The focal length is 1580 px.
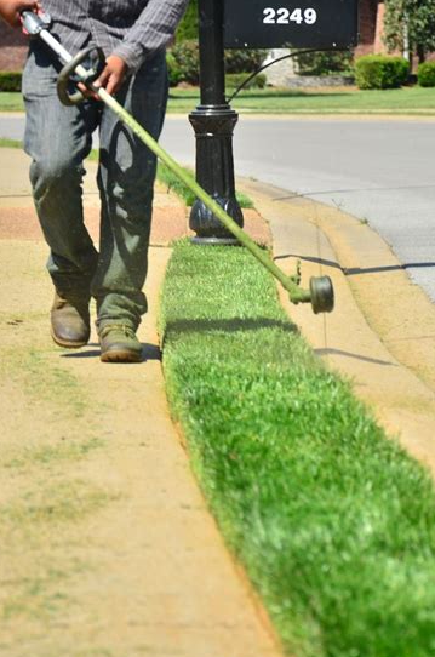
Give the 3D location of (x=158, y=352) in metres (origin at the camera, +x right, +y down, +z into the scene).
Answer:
(-0.24, 0.09, 6.33)

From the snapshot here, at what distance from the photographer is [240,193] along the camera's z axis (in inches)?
505

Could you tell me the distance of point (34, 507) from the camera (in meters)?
4.08

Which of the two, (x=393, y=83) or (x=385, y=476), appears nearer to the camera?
(x=385, y=476)

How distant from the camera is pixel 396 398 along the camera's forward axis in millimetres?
5573

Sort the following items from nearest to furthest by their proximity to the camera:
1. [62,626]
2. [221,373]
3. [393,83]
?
[62,626]
[221,373]
[393,83]

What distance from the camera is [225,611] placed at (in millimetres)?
3390

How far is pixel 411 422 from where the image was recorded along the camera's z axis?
5.10 meters

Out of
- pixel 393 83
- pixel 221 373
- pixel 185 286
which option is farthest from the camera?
pixel 393 83

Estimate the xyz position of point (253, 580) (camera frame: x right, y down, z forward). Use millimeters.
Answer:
(79, 549, 3451)

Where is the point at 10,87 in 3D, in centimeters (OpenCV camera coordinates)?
(-593, -689, 4523)

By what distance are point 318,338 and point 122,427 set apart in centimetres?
203

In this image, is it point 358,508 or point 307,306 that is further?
point 307,306

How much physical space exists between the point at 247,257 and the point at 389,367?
253 cm

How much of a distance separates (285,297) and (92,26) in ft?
7.68

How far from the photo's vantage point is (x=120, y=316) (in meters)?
6.03

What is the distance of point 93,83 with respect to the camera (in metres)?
5.56

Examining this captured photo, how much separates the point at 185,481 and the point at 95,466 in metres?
0.29

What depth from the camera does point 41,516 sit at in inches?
158

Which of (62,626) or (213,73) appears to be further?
(213,73)

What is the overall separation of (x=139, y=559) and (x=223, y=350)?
2.20 meters

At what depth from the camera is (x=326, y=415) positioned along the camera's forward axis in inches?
189

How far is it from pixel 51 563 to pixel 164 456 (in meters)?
1.02
